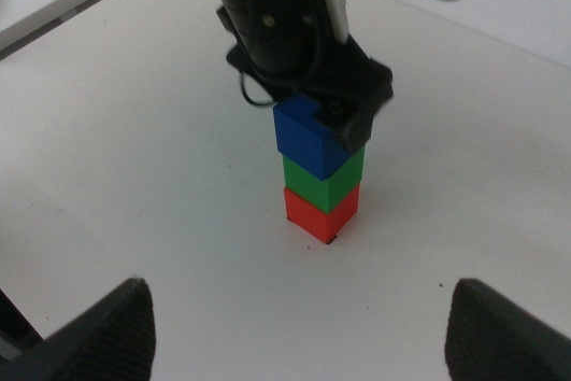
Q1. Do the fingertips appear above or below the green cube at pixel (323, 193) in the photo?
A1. Below.

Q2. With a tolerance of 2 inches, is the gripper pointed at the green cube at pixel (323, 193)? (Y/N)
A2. N.

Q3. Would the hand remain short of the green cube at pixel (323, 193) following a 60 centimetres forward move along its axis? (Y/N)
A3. N.

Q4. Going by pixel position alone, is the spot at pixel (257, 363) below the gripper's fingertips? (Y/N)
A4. Y.

